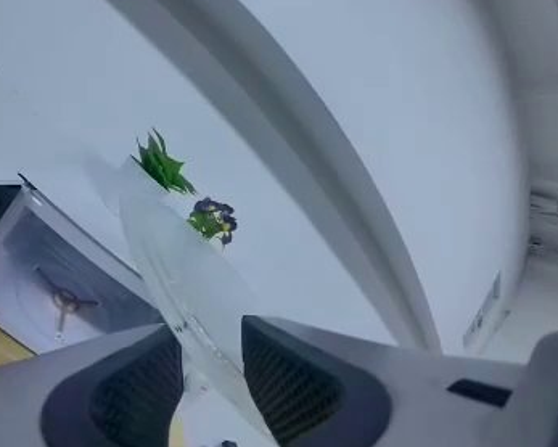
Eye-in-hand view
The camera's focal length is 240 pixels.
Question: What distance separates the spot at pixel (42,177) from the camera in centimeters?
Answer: 22.7 cm

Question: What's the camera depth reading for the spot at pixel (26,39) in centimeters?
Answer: 28.7 cm

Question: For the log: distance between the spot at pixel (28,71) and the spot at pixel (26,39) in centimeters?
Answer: 9.4 cm

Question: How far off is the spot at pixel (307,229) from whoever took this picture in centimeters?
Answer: 79.3 cm

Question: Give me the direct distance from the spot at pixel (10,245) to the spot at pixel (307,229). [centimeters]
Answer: 77.5 cm

